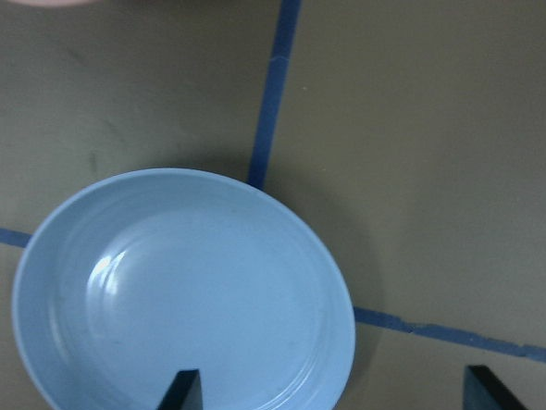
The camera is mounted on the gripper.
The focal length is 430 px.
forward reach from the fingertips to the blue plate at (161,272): 10 cm
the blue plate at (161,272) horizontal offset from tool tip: 9 cm left
